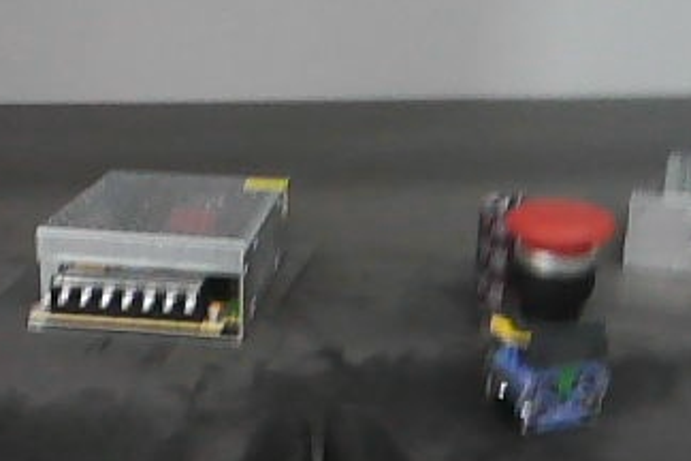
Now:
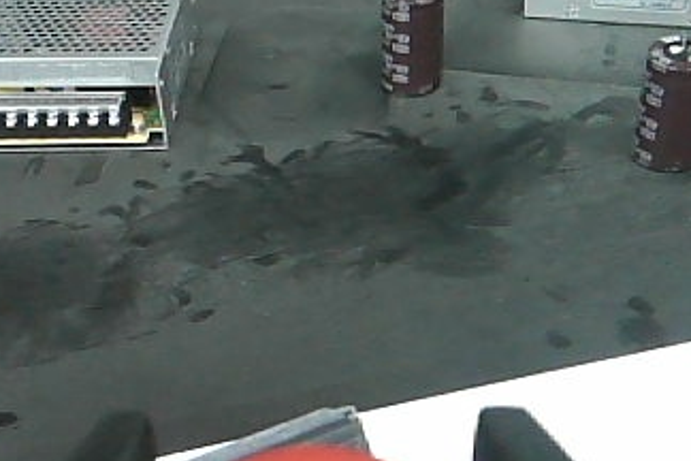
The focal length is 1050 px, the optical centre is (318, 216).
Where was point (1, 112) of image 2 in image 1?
[76, 286]
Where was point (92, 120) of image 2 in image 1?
[168, 302]
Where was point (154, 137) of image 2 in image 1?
[229, 328]
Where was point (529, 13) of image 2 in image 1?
[631, 263]
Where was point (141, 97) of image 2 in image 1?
[221, 289]
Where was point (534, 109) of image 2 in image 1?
[640, 340]
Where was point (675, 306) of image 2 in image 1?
out of view
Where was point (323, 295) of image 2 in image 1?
out of view
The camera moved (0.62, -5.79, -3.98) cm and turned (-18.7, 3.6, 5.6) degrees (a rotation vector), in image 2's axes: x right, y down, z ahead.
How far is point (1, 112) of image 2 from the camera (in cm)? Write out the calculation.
In image 1: (76, 286)
Lens distortion: small
Without the rotation = (76, 286) rotated by (18.7, -3.6, -5.6) degrees = (-12, -36)
Shift in y = -36 − 112 = -148 px
Pixels from centre = -36 − 216 = -252 px
Depth = (focal length × move down − pixels from centre × move ahead) / shift = (1050 × (-5.79) − (-252) × (-3.98)) / (-148) = (-6079.5 − 1002.96) / (-148) = -7082.46 / (-148) = 47.9 cm
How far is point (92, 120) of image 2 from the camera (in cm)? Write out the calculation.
In image 1: (168, 302)
Lens distortion: small
Without the rotation = (168, 302) rotated by (18.7, -3.6, -5.6) degrees = (87, -28)
Shift in y = -28 − 120 = -148 px
Pixels from centre = -28 − 216 = -244 px
Depth = (focal length × move down − pixels from centre × move ahead) / shift = (1050 × (-5.79) − (-244) × (-3.98)) / (-148) = (-6079.5 − 971.12) / (-148) = -7050.62 / (-148) = 47.6 cm
